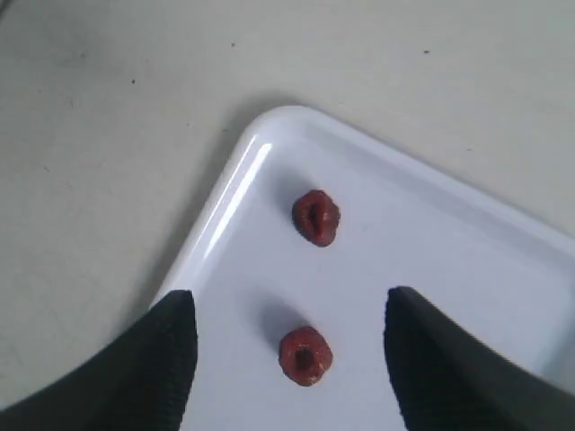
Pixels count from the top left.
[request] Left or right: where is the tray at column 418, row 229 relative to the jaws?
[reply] right
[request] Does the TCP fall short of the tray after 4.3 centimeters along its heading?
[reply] Yes
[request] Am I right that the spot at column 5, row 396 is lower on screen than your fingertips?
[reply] Yes
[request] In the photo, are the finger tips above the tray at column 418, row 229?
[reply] No
